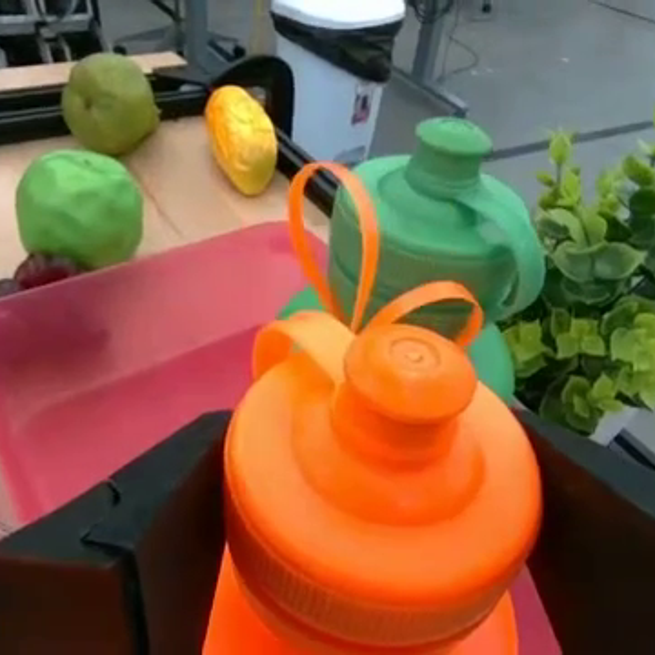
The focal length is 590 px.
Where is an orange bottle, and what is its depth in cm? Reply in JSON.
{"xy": [382, 470], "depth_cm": 7.4}
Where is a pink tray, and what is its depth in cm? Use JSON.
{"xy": [104, 355], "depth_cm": 32.4}
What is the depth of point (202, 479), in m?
0.082
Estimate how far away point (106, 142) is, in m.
0.488
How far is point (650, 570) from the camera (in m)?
0.065
